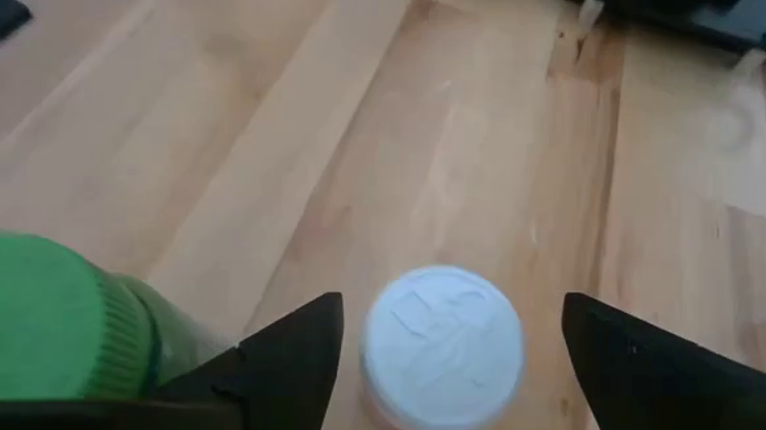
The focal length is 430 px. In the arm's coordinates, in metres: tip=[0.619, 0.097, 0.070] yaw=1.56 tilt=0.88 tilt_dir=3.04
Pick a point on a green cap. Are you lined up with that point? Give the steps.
Green cap: pixel (74, 320)
Going straight down, the gripper lands at: (459, 307)
Error right in the image ≈ -0.073 m
Error up in the image ≈ -0.015 m
Image right, in the arm's axes = (cos(yaw), sin(yaw)) = (cos(1.56), sin(1.56)) = (0.011, 1.000)
Image up, in the arm's axes = (-sin(yaw), cos(yaw)) = (-1.000, 0.011)
Move = error right · image right + error up · image up = -0.073 · (0.011, 1.000) + (-0.015) · (-1.000, 0.011) = (0.014, -0.073) m
Goal = tip + move = (0.619, 0.097) + (0.014, -0.073) = (0.633, 0.024) m
Distance to move = √(0.014² + (-0.073)²) = 0.074 m
Lined up (within 0.02 m)? 0.074 ≥ 0.02, so no
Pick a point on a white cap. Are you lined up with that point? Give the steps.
White cap: pixel (442, 342)
Going straight down, the gripper lands at: (459, 307)
Error right in the image ≈ -0.006 m
Error up in the image ≈ -0.011 m
Image right, in the arm's axes = (cos(yaw), sin(yaw)) = (cos(1.56), sin(1.56)) = (0.011, 1.000)
Image up, in the arm's axes = (-sin(yaw), cos(yaw)) = (-1.000, 0.011)
Move = error right · image right + error up · image up = -0.006 · (0.011, 1.000) + (-0.011) · (-1.000, 0.011) = (0.011, -0.006) m
Goal = tip + move = (0.619, 0.097) + (0.011, -0.006) = (0.630, 0.091) m
Distance to move = √(0.011² + (-0.006)²) = 0.013 m
Lined up (within 0.02 m)? 0.013 < 0.02, so yes
